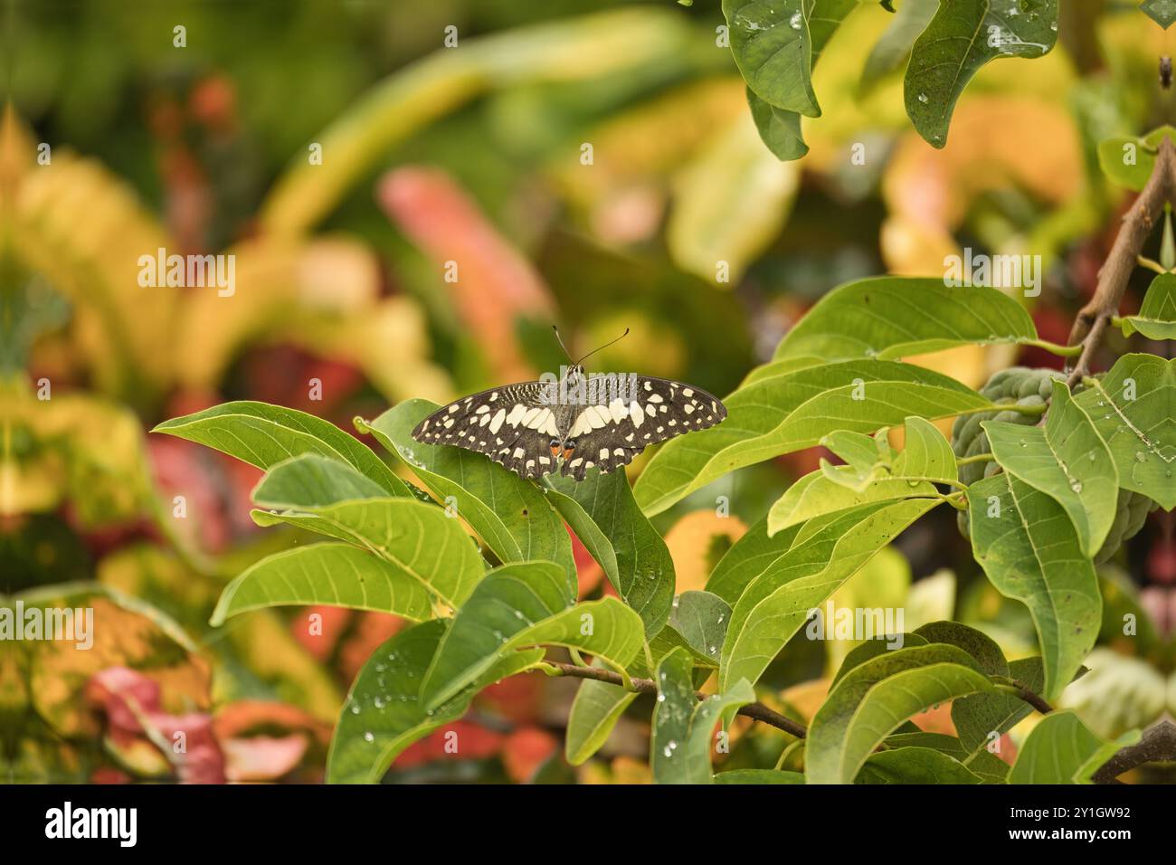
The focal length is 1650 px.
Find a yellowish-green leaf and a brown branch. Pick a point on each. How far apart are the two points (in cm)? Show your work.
Yellowish-green leaf: pixel (1038, 568), depth ~ 40.2 cm
Brown branch: pixel (653, 688), depth ~ 42.6 cm
Offset across the image ~ 9.9 cm
Depth offset = 42.6 - 40.2 = 2.4 cm
Distance = sqrt(offset across the image**2 + depth offset**2) = sqrt(9.9**2 + 2.4**2) = 10.2 cm
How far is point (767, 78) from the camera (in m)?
0.437
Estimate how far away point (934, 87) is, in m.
0.451
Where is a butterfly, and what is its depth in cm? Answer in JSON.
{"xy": [571, 420], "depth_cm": 50.0}
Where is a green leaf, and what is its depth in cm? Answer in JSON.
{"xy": [799, 420], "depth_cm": 44.9}
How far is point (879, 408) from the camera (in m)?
0.461
